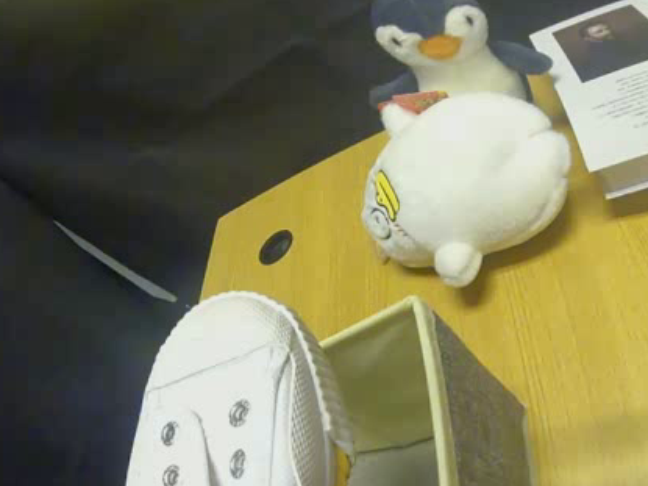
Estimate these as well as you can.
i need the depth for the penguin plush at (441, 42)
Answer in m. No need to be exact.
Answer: 0.41 meters
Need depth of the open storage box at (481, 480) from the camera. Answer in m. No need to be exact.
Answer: 0.19 meters
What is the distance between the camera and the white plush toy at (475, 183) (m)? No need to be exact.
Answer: 0.38 meters
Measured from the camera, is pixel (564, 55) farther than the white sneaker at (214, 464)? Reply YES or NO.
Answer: YES
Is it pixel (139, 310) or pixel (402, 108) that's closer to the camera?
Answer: Pixel (402, 108)
